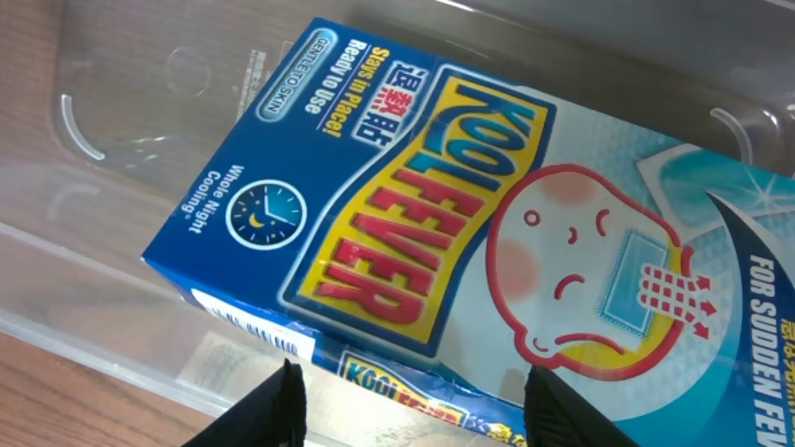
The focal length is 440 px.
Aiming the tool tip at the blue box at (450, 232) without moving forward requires 1 centimeter right and 2 centimeters up.
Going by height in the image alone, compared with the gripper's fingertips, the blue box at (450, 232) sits higher.
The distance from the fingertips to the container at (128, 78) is 19 centimeters.
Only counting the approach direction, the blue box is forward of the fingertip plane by 5 centimeters.
